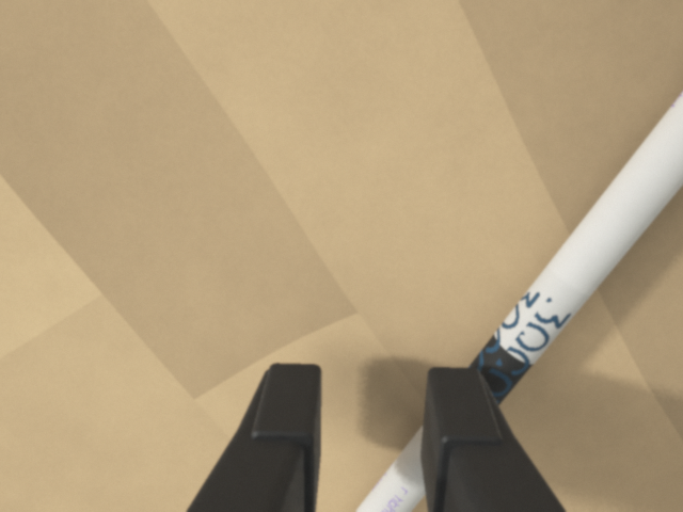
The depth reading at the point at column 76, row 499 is 5 inches.
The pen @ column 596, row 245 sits 4 inches from the camera.
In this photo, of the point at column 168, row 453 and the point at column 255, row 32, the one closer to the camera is the point at column 255, row 32.
